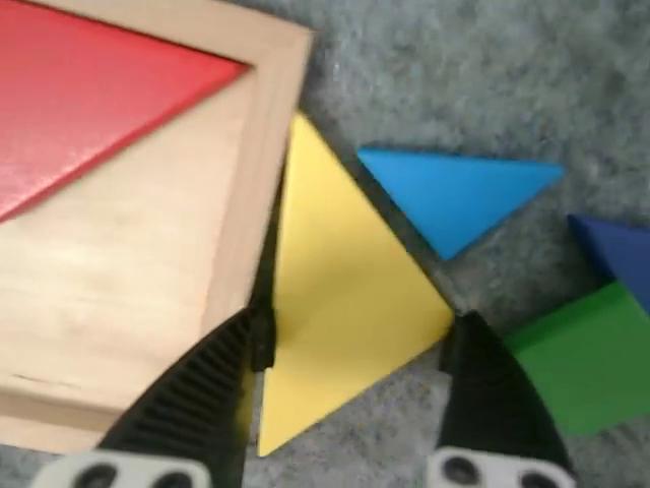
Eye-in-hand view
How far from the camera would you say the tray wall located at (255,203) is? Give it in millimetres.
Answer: About 109mm
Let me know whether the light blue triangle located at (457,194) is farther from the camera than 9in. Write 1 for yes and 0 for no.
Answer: 0
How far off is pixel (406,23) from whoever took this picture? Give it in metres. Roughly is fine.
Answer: About 0.10m
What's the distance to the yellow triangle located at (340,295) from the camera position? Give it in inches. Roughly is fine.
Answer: About 4in
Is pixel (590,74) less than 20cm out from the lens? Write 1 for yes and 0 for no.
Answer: 1
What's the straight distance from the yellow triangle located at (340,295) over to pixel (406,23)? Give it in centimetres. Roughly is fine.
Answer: About 7cm
